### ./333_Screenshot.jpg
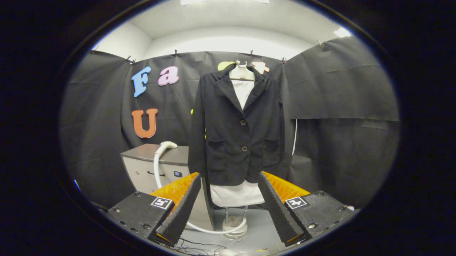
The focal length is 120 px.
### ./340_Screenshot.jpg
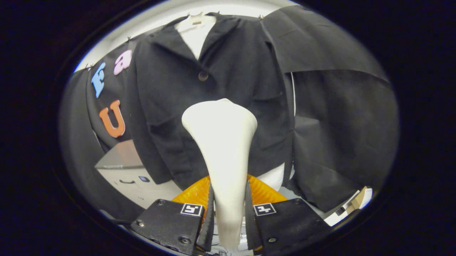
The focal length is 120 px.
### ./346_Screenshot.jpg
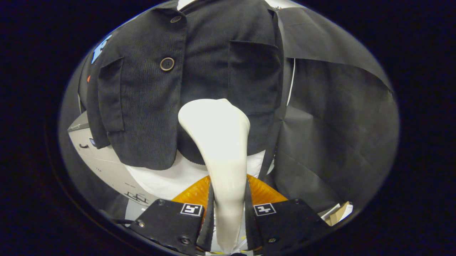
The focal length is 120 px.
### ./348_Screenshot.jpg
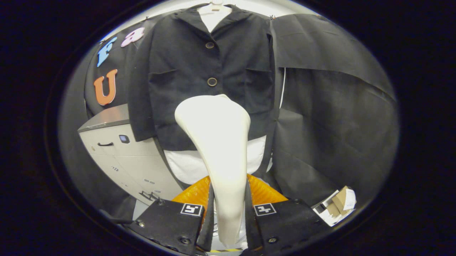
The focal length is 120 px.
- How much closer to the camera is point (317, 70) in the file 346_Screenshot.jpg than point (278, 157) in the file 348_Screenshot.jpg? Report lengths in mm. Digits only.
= 506
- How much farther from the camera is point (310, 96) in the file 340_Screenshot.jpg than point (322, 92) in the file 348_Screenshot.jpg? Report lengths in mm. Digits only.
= 116
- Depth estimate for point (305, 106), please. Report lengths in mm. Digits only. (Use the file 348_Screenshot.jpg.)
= 675
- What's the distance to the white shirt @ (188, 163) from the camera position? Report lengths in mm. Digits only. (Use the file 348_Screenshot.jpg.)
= 302
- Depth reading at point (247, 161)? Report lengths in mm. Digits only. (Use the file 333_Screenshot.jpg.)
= 458
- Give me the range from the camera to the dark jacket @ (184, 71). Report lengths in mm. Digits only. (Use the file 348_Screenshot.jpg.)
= 204
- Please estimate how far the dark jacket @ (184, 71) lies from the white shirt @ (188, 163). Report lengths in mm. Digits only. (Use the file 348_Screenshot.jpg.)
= 270
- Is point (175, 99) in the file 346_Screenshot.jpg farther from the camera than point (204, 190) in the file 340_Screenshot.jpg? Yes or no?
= Yes
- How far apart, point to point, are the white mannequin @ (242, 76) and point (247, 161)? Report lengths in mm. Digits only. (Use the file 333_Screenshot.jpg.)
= 447
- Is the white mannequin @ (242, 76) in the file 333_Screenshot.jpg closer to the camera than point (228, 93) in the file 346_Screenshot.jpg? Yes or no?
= No
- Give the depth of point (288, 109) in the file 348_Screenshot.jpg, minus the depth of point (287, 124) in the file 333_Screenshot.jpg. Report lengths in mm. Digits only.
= -189
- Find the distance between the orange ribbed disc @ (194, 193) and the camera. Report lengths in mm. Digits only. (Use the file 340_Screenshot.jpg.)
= 90
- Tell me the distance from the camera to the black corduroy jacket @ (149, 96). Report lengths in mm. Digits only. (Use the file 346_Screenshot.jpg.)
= 118
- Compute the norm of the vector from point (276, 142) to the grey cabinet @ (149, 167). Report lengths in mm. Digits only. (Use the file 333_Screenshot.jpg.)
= 616
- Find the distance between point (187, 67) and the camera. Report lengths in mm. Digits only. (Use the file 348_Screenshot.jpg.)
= 203
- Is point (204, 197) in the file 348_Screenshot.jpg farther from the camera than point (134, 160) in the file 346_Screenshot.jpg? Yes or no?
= No
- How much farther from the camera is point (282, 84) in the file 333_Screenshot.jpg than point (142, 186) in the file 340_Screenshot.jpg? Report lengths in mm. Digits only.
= 760
